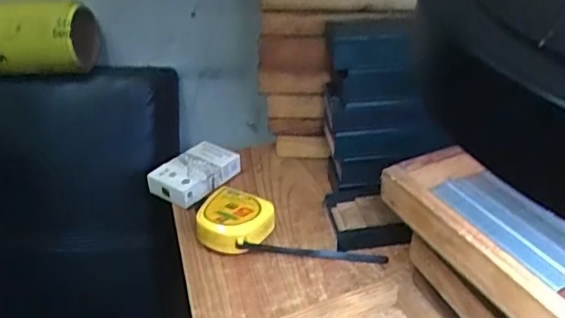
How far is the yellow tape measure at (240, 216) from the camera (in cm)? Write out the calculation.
Edges: (195, 219), (275, 219)
True size ~ 7.6 cm
Size in the image = 275 - 195 = 80 px
Focal length ~ 560 px
Distance = focal length * true size / size in the image = 560 * 7.6 / 80 = 53.2 cm
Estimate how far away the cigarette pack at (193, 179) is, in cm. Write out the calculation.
Edges: (159, 197), (232, 151)
True size ~ 9.5 cm
Size in the image = sqrt((232 - 159)**2 + (197 - 151)**2) = 86 px
Distance = focal length * true size / size in the image = 560 * 9.5 / 86 = 61.9 cm
